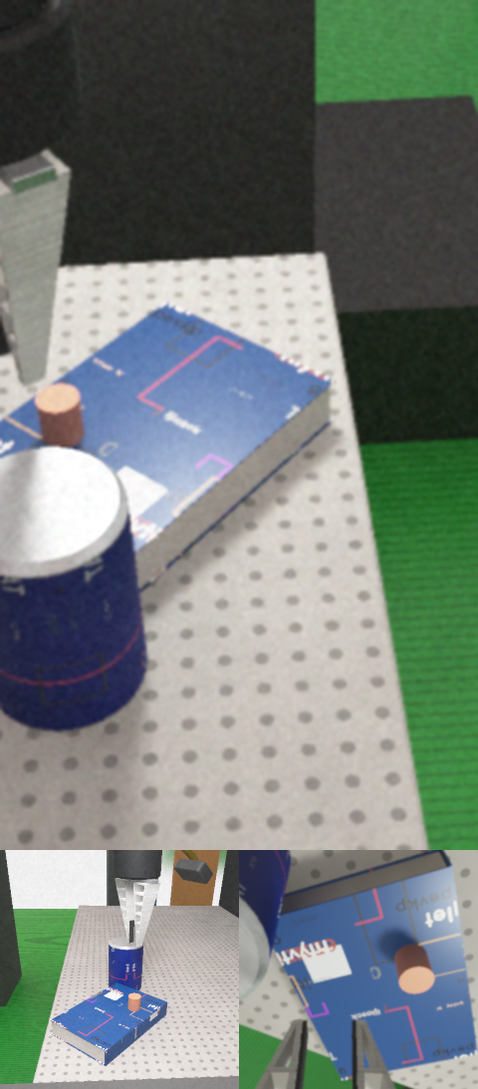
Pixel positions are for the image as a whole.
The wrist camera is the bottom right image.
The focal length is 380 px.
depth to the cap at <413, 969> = 9.5 in
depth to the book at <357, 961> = 10.6 in
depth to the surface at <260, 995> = 12.7 in
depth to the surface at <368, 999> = 11.5 in
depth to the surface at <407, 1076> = 15.9 in
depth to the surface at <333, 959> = 10.5 in
